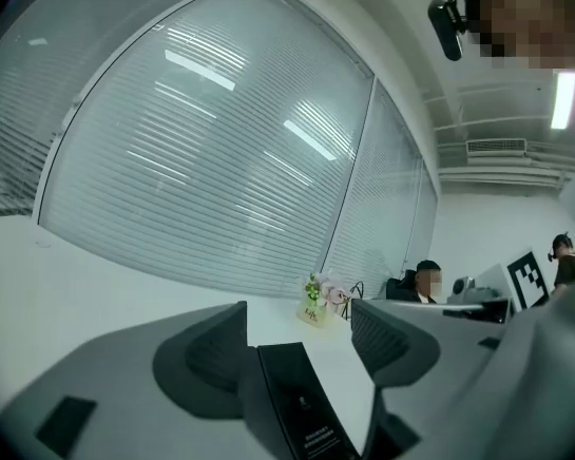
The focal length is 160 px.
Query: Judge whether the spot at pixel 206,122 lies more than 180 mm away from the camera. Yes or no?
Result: yes
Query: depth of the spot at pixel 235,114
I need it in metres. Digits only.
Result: 0.446
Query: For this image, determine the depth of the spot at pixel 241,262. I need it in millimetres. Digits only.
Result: 543
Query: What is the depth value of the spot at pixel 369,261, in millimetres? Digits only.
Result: 929
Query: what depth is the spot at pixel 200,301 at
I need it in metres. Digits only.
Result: 0.395
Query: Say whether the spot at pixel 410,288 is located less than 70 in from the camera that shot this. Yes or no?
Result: yes
